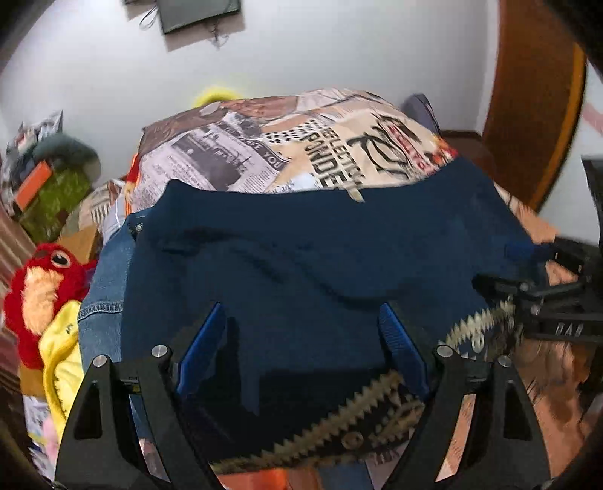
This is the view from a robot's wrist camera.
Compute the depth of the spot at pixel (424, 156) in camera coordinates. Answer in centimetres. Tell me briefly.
41.4 centimeters from the camera.
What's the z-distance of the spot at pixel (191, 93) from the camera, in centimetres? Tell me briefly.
Approximately 95.4 centimeters.
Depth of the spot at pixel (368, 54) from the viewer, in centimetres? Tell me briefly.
98.1 centimeters, roughly.
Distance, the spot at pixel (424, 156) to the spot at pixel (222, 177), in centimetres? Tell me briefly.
The distance is about 40.7 centimeters.
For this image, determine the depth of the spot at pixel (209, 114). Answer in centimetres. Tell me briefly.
Its depth is about 45.1 centimeters.
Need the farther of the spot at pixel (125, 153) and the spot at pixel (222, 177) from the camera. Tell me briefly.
That's the spot at pixel (125, 153).
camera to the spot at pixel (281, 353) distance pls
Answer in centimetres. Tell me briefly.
Looks like 11.8 centimeters.
